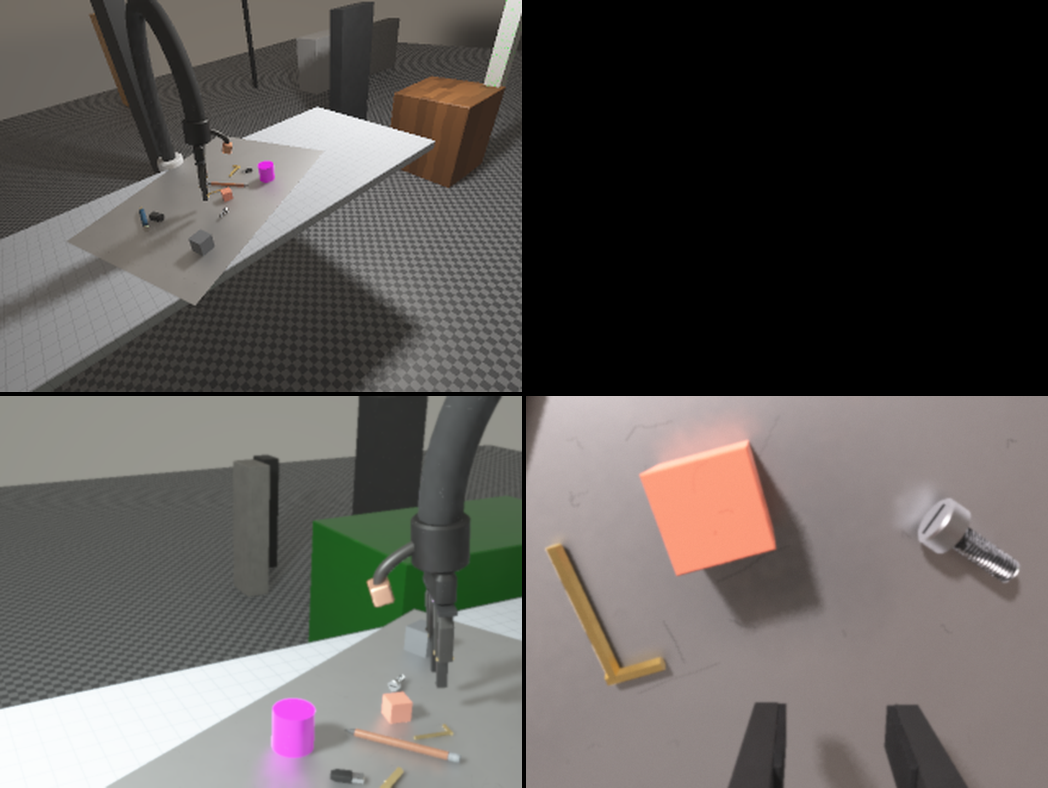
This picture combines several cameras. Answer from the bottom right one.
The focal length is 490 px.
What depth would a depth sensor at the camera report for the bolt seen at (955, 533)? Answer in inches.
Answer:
About 5.4 inches.
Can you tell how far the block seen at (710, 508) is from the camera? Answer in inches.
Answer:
4.7 inches.
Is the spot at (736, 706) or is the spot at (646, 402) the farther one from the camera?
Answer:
The spot at (736, 706) is the more distant one.
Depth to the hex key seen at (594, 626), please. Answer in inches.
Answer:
Around 6.0 inches.
